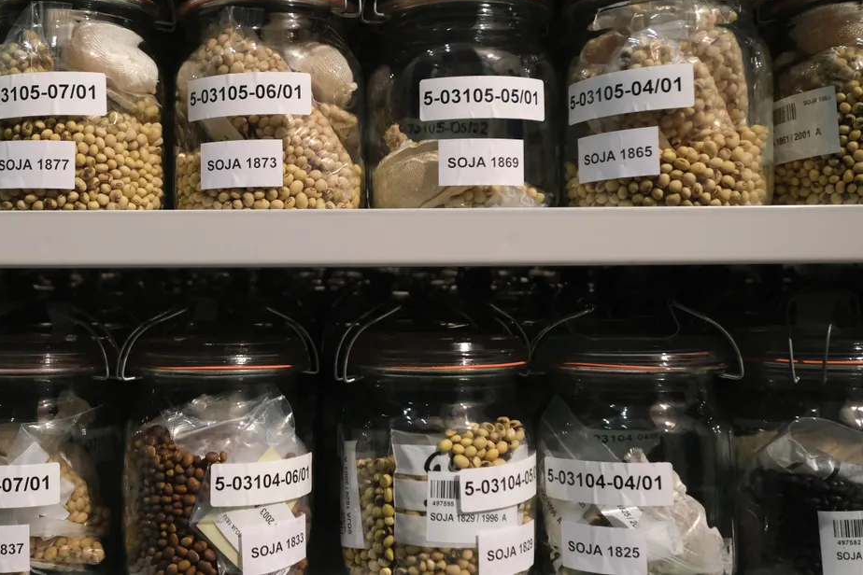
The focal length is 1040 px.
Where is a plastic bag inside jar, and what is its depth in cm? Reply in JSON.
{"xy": [688, 133], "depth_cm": 55.0}
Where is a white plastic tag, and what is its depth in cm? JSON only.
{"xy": [609, 482], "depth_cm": 56.6}
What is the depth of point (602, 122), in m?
0.564
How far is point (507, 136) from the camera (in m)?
0.567
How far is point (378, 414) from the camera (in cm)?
61.1
